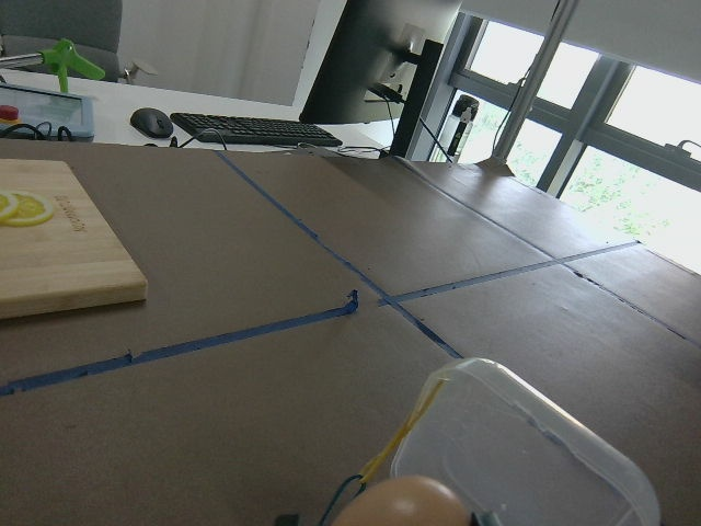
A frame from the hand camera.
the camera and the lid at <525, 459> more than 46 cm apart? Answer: nope
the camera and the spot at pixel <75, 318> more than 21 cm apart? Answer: yep
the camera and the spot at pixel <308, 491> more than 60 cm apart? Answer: nope
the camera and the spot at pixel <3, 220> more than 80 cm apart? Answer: nope
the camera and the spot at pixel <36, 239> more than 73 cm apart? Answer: nope
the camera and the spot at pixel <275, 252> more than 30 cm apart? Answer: yep
